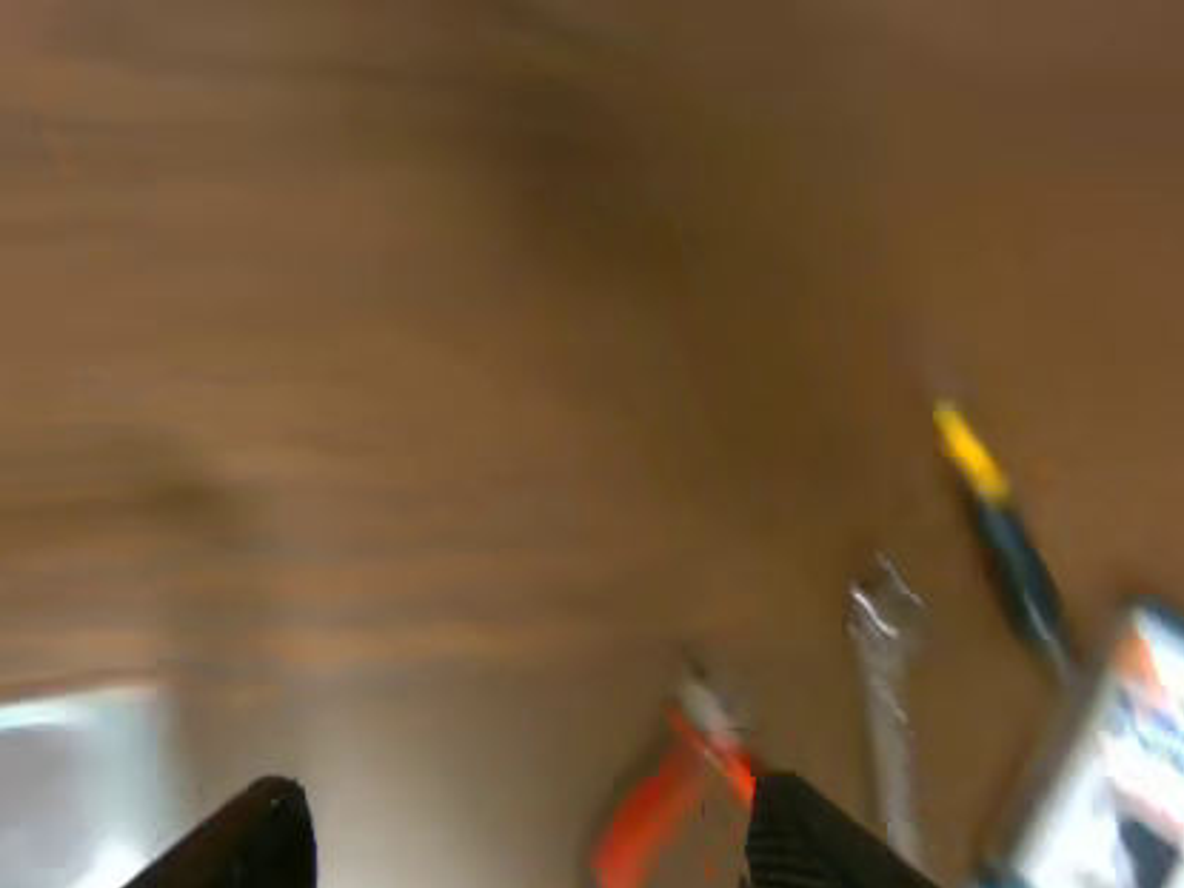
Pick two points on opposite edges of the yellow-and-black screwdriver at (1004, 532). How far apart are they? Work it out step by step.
Physical size ≈ 12.4 cm
Edge pixels: (955, 406), (1062, 683)
Apparent size = sqrt((1062 - 955)^2 + (683 - 406)^2) = 297 px
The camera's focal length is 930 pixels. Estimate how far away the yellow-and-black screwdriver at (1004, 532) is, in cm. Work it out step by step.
Distance from the camera = focal length * physical size / apparent size = 930 * 12.4 / 297 = 38.8 cm
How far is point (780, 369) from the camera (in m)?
0.368
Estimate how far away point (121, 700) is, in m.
0.329
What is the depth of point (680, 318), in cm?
36.2
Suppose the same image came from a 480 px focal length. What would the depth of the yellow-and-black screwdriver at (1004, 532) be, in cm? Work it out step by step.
Distance from the camera = focal length * physical size / apparent size = 480 * 12.4 / 297 = 20.0 cm
